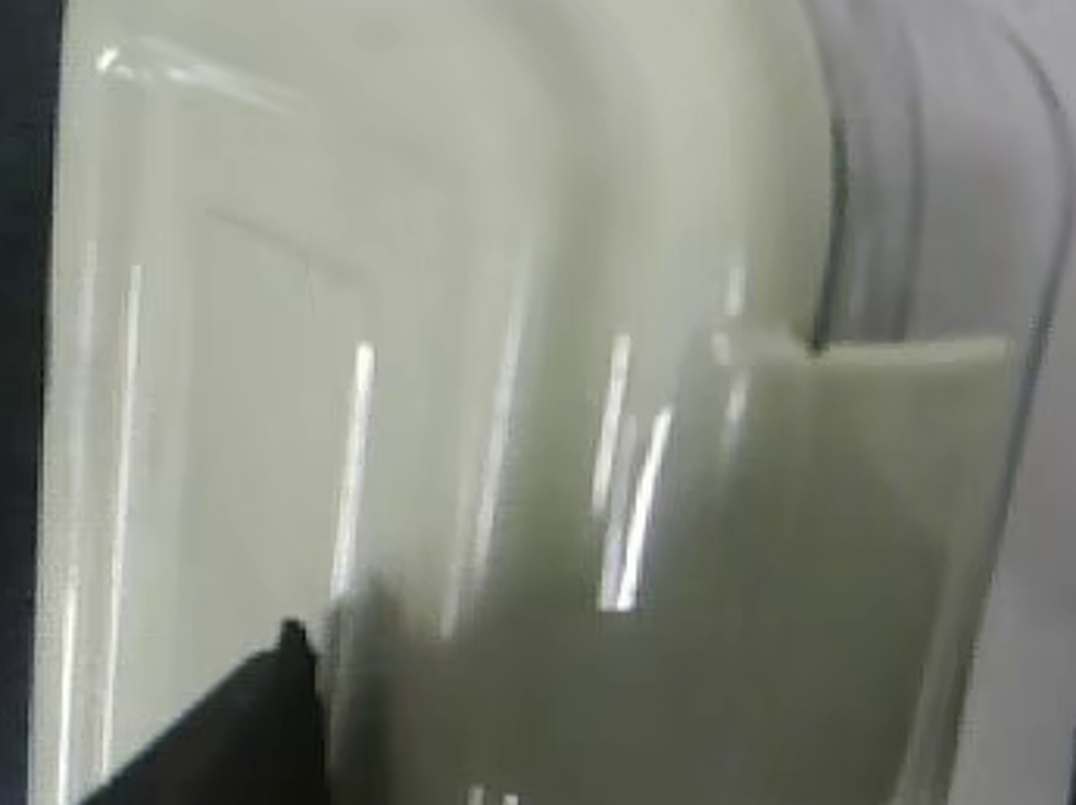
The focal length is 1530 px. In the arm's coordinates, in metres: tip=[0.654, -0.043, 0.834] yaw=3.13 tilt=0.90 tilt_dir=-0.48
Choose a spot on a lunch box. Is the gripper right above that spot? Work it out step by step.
Lunch box: at (553, 494)
Spot straight below the gripper: (697, 729)
Offset right in the image ≈ 0.009 m, after correcting for the viewing angle (in raw pixels, the point is left of the landing spot)
Offset up in the image ≈ 0.021 m
Image right, in the arm's axes = (cos(yaw), sin(yaw)) = (cos(3.13), sin(3.13)) = (-1.000, 0.012)
Image up, in the arm's axes = (-sin(yaw), cos(yaw)) = (-0.012, -1.000)
Move = offset right · image right + offset up · image up = 0.009 · (-1.000, 0.012) + 0.021 · (-0.012, -1.000) = (-0.009, -0.021) m
Goal = tip + move = (0.654, -0.043) + (-0.009, -0.021) = (0.645, -0.064) m
Distance to move = √((-0.009)² + (-0.021)²) = 0.023 m
Lined up (within 0.02 m)? 0.023 ≥ 0.02, so no
